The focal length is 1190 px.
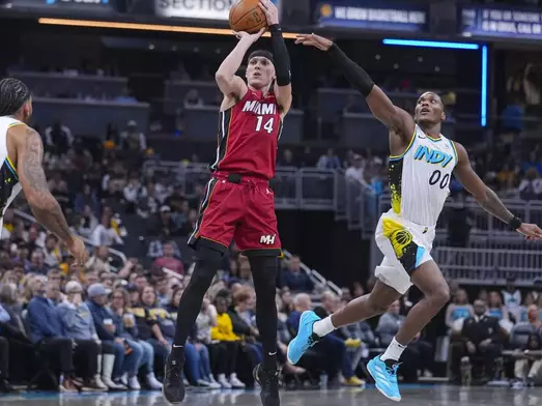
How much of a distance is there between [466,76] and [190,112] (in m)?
8.33

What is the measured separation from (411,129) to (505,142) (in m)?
20.0

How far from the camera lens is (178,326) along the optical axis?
26.9 ft

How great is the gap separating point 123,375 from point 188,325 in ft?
22.6

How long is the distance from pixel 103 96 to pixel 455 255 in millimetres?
9557

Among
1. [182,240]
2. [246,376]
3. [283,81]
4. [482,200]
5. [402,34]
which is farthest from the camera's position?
[402,34]

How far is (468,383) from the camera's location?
16706 millimetres

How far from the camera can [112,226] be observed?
70.2ft

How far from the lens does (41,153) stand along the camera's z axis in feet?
21.3

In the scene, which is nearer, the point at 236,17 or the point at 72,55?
the point at 236,17

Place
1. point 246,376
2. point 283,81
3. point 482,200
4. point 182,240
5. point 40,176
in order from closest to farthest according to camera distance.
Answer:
point 40,176 < point 283,81 < point 482,200 < point 246,376 < point 182,240

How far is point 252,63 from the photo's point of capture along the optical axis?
8532 mm

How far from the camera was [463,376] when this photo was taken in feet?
55.7

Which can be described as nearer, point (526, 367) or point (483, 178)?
point (526, 367)

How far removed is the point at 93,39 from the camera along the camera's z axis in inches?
1221

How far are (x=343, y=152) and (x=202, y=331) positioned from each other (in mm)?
12517

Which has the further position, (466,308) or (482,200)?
(466,308)

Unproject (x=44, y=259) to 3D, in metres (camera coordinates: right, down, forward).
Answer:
(-3.40, 0.85, 17.78)

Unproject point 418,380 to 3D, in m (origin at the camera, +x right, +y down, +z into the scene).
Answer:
(2.18, 2.63, 17.54)

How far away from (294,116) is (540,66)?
355 inches

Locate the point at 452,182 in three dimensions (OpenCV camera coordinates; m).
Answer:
(3.75, -0.42, 24.51)

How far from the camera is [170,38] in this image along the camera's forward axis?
31.5 metres

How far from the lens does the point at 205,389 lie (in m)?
14.6
